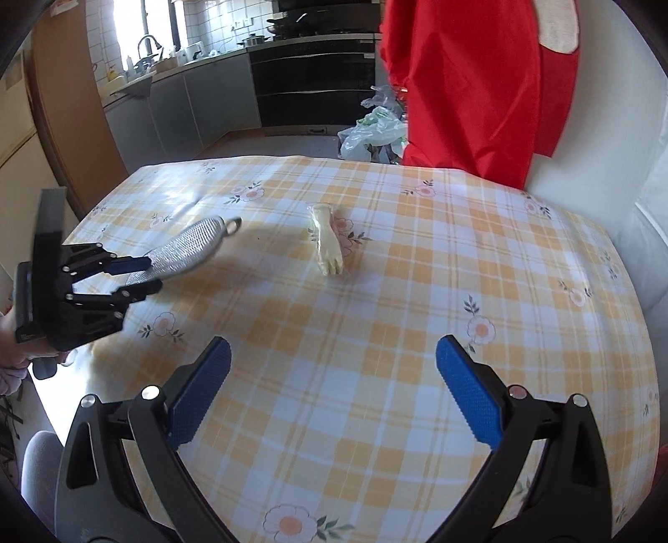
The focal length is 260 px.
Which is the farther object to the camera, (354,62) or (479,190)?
(354,62)

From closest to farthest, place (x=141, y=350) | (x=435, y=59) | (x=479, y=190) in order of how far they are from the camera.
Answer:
1. (x=141, y=350)
2. (x=435, y=59)
3. (x=479, y=190)

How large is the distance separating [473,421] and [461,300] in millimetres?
181

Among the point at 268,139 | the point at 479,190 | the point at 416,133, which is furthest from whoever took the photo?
the point at 268,139

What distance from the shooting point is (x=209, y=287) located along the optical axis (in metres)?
0.257

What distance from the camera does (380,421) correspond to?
0.165 metres

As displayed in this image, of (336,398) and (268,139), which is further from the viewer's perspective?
(268,139)

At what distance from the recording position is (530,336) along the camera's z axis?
193mm

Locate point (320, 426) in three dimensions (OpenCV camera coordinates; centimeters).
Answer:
(-1.0, 11.8, 16.5)

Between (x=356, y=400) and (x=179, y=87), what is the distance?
191.6 centimetres

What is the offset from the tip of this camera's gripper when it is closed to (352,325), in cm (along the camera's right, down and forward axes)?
(1.5, 1.4, 9.2)

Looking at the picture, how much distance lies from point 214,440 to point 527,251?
396 mm

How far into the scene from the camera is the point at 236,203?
356mm

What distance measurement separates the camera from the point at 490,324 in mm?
209

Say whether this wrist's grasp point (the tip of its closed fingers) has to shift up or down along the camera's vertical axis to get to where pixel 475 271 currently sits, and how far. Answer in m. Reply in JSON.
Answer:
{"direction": "up", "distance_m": 0.032}

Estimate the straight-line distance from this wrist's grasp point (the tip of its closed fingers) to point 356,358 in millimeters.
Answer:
83

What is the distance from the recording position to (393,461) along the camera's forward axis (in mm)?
143

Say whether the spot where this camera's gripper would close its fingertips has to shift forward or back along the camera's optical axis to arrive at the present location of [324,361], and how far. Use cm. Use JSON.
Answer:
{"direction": "forward", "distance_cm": 7.1}

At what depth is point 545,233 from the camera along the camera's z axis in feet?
0.929

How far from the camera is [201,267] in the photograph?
276mm

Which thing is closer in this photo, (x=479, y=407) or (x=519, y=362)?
(x=479, y=407)

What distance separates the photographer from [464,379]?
80mm

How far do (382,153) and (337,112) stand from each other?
2.869 ft

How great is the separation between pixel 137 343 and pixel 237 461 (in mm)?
169

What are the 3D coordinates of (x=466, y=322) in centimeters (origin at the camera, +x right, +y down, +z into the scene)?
(12.2, 5.1, 21.3)

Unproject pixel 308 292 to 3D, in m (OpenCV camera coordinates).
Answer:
(-0.025, 0.024, 0.247)

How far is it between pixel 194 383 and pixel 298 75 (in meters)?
1.926
